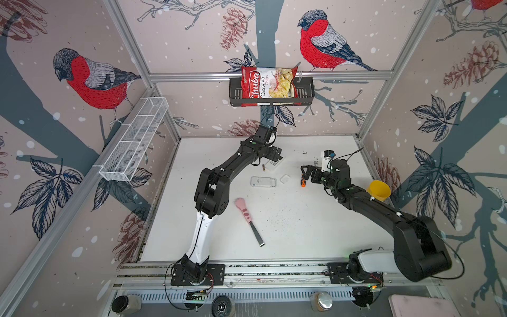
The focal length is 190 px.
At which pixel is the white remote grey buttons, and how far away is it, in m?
(256, 181), 1.006 m
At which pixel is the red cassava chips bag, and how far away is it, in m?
(260, 85), 0.887 m
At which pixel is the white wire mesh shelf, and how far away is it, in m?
(133, 137), 0.803 m
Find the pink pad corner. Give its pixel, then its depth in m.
(400, 305), 0.660 m
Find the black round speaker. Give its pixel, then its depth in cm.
(221, 304), 59.4 cm
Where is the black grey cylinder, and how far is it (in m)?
(122, 304), 0.610 m
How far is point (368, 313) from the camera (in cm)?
66.9
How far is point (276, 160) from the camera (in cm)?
89.8
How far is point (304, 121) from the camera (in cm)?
120.5
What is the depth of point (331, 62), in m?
0.932
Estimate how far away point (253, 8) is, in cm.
77.4
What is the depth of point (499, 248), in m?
0.545
